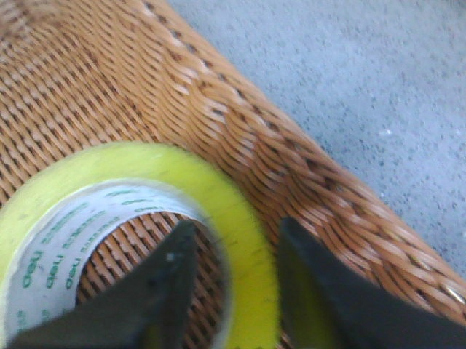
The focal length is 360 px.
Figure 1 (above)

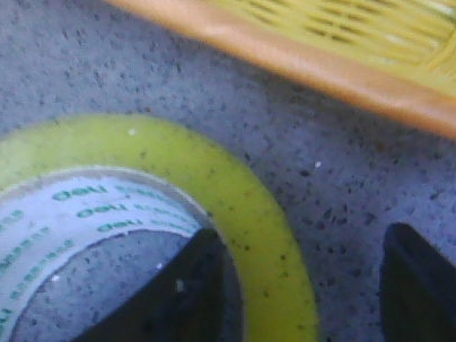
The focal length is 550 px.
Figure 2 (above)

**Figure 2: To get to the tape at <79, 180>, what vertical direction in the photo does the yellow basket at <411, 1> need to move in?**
Down.

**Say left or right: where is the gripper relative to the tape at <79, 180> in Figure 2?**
Right.

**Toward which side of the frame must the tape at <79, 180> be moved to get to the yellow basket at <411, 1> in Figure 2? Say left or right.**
Right.

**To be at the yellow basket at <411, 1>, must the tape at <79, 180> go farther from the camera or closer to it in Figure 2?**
Farther.

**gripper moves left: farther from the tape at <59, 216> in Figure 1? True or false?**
False.

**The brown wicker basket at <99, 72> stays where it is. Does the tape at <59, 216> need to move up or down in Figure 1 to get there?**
Up.

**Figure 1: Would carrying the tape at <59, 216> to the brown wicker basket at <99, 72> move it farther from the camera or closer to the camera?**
Farther.

